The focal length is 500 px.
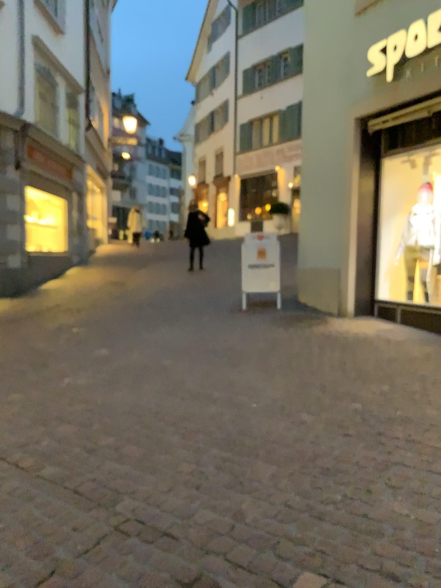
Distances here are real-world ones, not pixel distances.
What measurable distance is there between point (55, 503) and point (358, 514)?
4.55ft

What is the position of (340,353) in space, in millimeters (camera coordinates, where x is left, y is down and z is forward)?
(-1104, 607, 4547)

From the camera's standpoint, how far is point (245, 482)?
2408mm

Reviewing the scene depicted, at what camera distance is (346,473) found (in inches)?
96.2

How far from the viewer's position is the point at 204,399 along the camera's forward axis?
357 centimetres

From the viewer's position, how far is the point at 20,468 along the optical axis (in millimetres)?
2719

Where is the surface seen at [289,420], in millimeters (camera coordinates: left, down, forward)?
(-438, 833, 3111)

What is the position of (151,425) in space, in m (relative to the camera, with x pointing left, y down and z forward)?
(0.44, 0.88, 3.18)

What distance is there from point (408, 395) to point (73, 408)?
2362mm

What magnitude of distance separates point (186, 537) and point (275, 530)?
37 cm

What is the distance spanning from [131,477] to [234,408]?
1003 millimetres

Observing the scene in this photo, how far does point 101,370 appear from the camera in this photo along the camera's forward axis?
4.41 metres

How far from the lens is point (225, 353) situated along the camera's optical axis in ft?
15.2

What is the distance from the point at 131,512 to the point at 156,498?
0.14 m

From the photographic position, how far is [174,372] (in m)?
4.24

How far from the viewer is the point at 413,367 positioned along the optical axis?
4.02 m

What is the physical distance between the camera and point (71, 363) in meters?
4.63

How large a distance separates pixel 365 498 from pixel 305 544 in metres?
0.43
